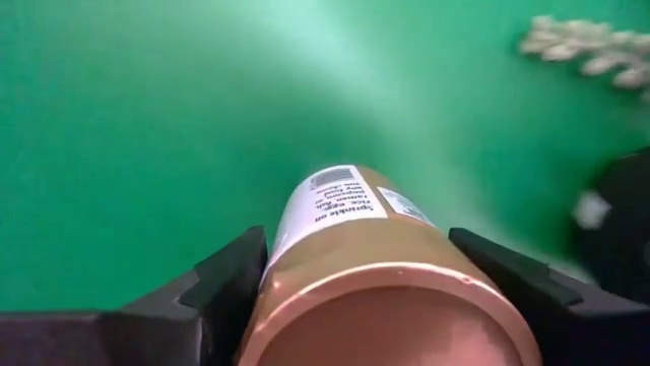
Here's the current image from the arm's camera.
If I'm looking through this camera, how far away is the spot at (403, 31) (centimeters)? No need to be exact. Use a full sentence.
The spot at (403, 31) appears at a camera distance of 15 cm.
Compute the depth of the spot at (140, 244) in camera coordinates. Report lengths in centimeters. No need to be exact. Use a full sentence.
Along the camera's viewing axis, the spot at (140, 244) is 17 cm out.
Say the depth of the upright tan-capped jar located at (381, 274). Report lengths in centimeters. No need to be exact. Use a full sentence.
Seen from the camera, the upright tan-capped jar located at (381, 274) lies at a depth of 6 cm.
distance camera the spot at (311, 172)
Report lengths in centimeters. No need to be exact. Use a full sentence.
The camera depth at the spot at (311, 172) is 17 cm.
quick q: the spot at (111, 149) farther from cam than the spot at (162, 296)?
Yes
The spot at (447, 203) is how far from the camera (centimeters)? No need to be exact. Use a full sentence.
In camera coordinates, the spot at (447, 203) has a depth of 17 cm.
